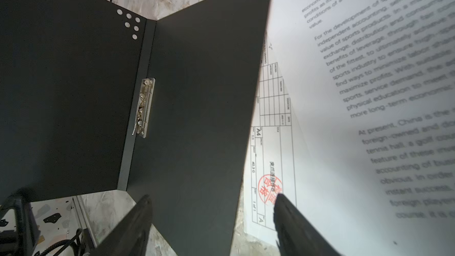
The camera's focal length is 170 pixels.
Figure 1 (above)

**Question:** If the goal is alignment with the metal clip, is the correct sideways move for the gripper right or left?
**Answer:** Left.

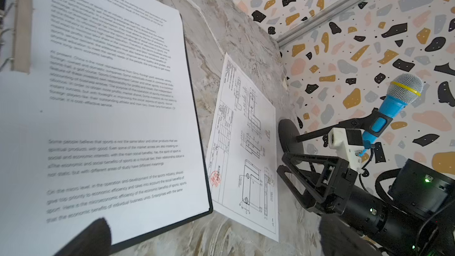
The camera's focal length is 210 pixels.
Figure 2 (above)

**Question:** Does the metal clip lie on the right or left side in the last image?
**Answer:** Left.

